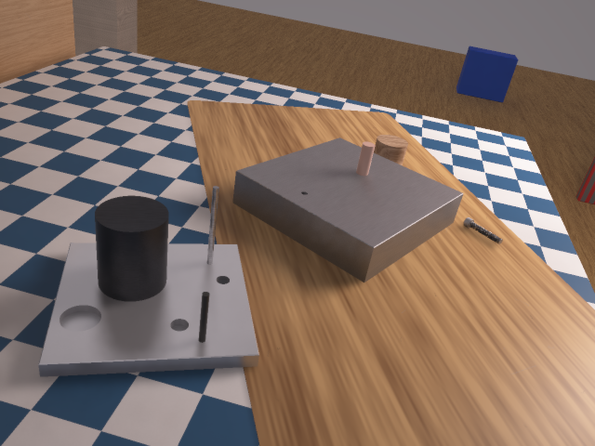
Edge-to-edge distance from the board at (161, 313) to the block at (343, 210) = 0.054 m
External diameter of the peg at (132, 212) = 0.044 m
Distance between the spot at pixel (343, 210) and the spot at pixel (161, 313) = 0.175 m
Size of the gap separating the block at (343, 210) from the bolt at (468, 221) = 0.009 m
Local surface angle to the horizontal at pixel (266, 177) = 0°
